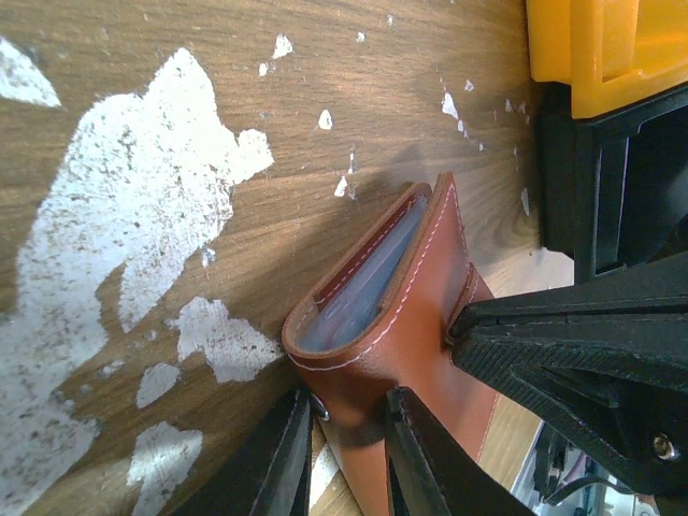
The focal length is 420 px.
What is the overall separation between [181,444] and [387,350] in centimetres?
4.2

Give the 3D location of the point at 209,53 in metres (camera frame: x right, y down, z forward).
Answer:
(-0.022, -0.035, 0.069)

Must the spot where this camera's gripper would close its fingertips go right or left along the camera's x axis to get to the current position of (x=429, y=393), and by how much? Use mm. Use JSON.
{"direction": "right", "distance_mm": 22}

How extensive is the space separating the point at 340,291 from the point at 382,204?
0.108 feet

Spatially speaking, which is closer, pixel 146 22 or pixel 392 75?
pixel 146 22

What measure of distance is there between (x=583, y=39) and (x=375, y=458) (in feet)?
0.59

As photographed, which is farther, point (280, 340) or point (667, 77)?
point (667, 77)

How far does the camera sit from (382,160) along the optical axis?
0.11 meters

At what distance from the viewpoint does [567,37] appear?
0.597 feet

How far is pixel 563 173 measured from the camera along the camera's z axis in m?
0.23

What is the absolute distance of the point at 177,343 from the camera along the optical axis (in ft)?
0.23

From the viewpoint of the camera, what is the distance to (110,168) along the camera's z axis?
0.06 meters

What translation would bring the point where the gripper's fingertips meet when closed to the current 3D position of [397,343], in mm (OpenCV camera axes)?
(11, -17, -7)

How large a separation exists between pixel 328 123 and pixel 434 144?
0.182 feet

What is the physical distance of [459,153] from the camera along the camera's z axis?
6.13 inches

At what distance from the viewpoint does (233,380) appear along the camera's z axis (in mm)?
82

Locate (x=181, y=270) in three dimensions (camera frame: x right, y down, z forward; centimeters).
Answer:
(-2.7, 0.1, 7.0)

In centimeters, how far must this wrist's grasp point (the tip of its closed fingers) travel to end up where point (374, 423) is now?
0.7

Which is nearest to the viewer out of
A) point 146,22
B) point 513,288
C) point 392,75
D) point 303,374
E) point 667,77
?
point 146,22

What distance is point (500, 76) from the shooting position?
0.592 ft

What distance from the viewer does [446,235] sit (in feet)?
0.37

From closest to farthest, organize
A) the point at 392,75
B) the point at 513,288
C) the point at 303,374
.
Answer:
1. the point at 303,374
2. the point at 392,75
3. the point at 513,288

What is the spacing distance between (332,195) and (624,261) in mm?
238

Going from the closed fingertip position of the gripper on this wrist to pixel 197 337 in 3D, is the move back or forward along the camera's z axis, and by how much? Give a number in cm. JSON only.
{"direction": "back", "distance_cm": 2.1}

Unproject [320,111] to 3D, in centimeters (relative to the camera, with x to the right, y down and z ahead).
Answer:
(-0.5, -3.3, 9.3)

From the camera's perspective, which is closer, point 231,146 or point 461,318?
point 231,146

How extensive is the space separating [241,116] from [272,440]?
0.06 m
